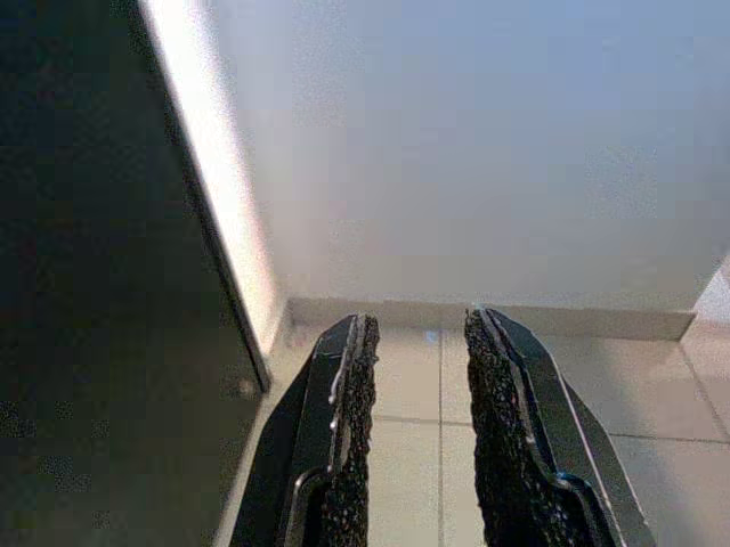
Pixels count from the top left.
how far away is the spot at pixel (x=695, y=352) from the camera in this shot 100.9 centimeters.
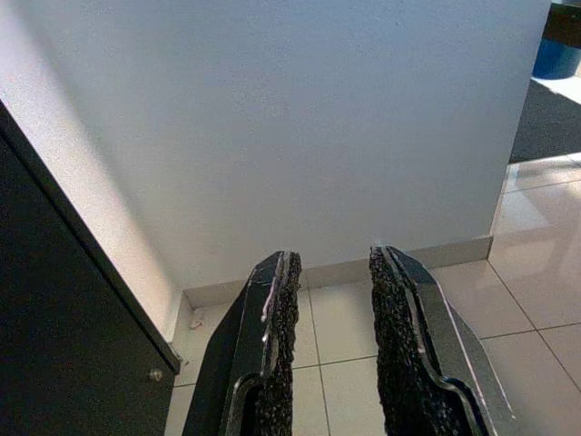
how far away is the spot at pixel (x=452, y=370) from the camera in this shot 6.4 centimeters.
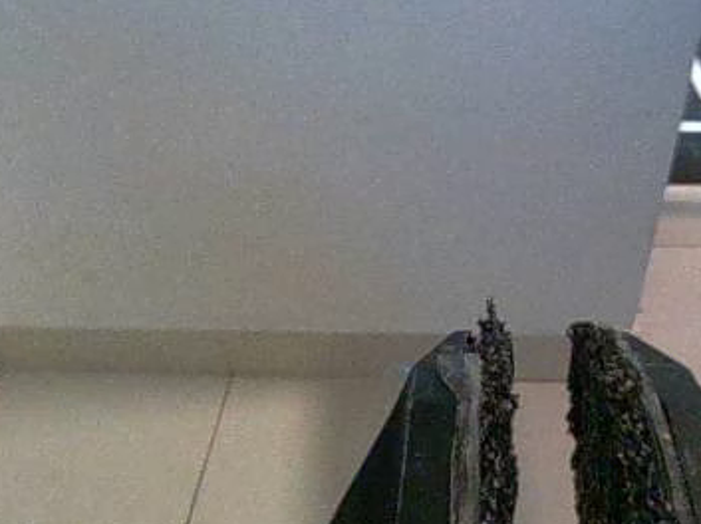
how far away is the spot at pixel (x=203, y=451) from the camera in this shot 104.1 centimeters.
